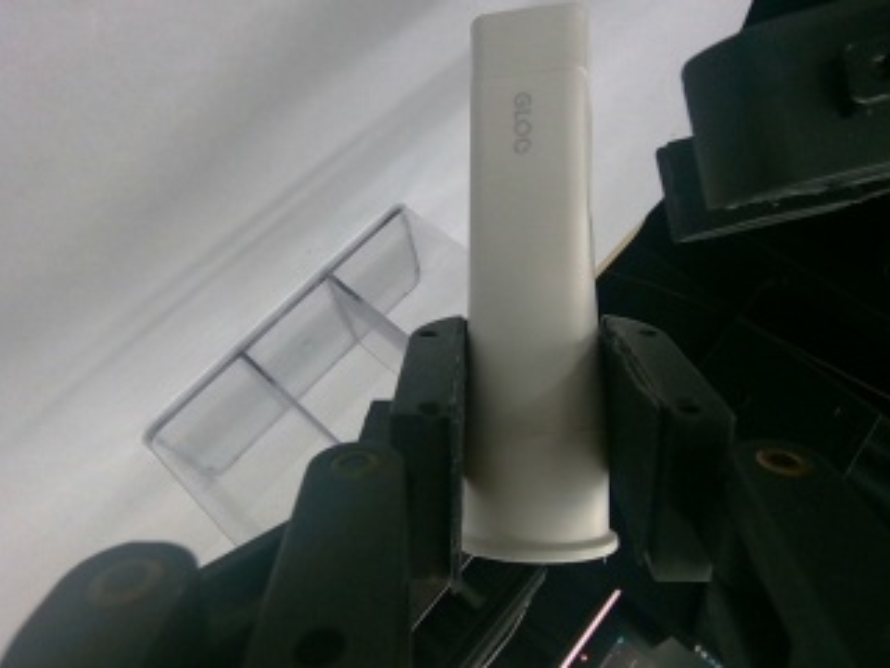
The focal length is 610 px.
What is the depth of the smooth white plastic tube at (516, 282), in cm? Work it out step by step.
Actual size ≈ 1.8 cm
Opposite edges: (471, 282), (593, 282)
Size in the image = 593 - 471 = 122 px
Distance = focal length × actual size / size in the image = 610 × 1.8 / 122 = 9.0 cm
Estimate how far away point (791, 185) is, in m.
0.081
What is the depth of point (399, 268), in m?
0.263
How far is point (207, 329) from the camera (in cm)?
19.3
